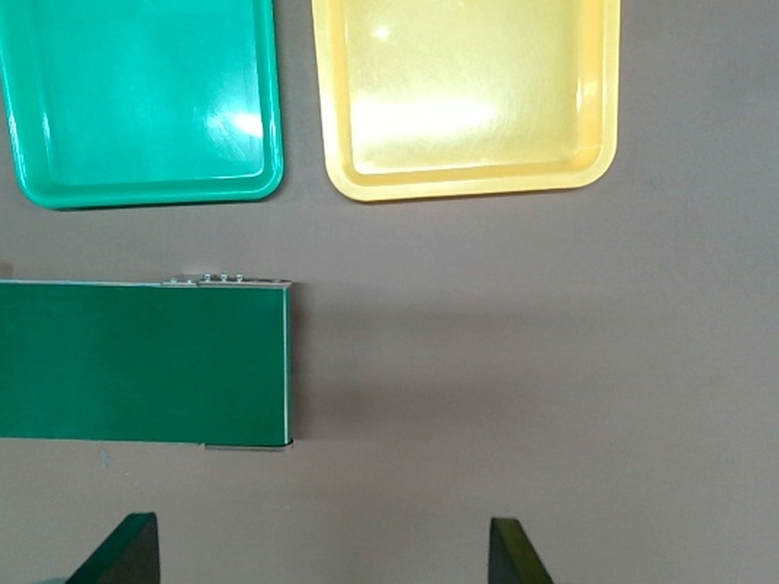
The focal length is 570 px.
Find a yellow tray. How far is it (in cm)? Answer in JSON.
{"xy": [469, 82], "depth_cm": 52.3}
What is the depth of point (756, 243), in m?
0.549
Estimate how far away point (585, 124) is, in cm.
52.5
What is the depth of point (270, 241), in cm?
55.9
